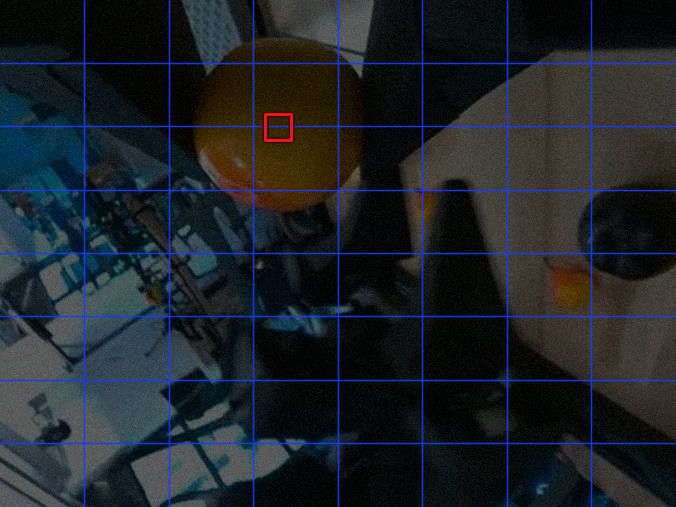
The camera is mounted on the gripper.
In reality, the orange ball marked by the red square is 0.030 m wide.
